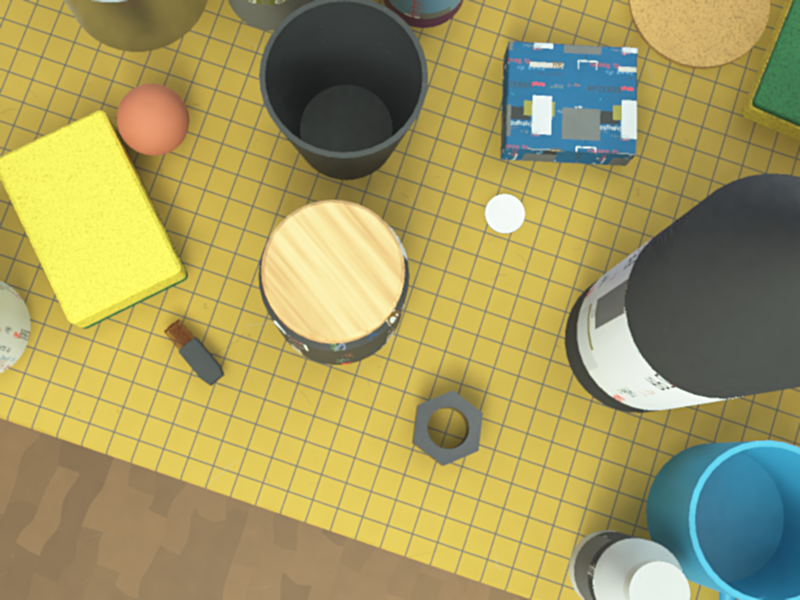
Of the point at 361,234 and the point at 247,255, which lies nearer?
the point at 361,234

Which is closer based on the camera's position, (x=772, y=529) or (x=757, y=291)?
(x=757, y=291)

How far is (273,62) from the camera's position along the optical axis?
0.596 meters

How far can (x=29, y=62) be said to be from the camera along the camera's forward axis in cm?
68.1

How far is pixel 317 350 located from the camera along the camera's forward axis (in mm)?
577

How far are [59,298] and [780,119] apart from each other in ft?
1.472

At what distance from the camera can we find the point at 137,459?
2.127 feet

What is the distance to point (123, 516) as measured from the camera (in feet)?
4.601

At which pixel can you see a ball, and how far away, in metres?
(153, 119), 0.636 metres

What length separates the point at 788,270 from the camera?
38.8cm

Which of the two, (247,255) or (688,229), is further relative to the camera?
(247,255)

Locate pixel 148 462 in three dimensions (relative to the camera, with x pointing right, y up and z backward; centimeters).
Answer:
(-15.0, -9.7, -64.8)

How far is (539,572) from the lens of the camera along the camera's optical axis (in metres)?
0.647

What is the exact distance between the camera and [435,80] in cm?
68.9

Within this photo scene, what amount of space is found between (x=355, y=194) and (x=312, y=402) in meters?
0.131

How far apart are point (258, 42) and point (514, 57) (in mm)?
162

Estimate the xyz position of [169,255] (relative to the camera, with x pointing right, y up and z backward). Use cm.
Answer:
(-13.5, 2.6, -63.6)

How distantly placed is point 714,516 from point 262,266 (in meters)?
0.312

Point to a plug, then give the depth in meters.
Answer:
[195, 353], 0.647 meters
